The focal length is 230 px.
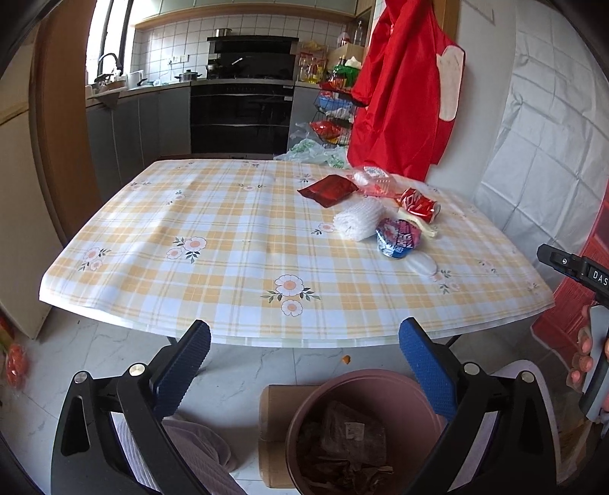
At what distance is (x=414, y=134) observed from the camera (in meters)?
0.639

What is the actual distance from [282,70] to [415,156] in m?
1.963

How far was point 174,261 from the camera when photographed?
0.322 m

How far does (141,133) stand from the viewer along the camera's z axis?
136.6 centimetres

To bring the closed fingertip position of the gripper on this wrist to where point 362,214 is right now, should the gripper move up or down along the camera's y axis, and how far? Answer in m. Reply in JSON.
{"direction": "up", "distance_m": 0.104}

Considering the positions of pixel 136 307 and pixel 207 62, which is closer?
pixel 136 307

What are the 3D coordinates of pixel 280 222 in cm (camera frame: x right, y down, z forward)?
(-4.2, -5.8, 43.8)

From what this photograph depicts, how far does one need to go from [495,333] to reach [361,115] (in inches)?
49.06

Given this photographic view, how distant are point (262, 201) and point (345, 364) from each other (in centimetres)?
59.4

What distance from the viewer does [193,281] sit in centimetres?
29.9

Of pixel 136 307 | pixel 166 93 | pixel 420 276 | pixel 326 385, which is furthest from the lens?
pixel 166 93

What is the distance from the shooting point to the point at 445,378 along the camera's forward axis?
0.061 metres

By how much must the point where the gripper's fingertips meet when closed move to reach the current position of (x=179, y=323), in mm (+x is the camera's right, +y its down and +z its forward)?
(-149, 51, 116)

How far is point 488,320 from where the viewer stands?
0.306 metres

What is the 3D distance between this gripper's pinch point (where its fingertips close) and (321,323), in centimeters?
16.0

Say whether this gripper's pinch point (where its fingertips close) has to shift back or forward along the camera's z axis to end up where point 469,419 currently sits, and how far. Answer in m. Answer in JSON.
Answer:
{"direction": "back", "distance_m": 0.091}

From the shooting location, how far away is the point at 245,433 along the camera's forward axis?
1.665 ft

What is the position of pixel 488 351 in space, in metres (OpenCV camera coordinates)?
(0.881, 0.467, 0.772)

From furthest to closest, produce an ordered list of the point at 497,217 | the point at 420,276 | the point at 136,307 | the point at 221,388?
the point at 497,217
the point at 221,388
the point at 420,276
the point at 136,307

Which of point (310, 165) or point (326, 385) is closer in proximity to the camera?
point (326, 385)

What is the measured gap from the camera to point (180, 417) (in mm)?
496

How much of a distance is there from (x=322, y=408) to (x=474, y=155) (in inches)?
39.45

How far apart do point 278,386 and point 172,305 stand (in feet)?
1.309

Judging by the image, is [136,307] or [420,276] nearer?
[136,307]

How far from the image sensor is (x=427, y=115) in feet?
1.923

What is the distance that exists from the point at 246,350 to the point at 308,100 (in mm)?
1906

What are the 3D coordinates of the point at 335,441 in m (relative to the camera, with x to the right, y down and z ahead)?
(0.060, 0.350, 0.327)
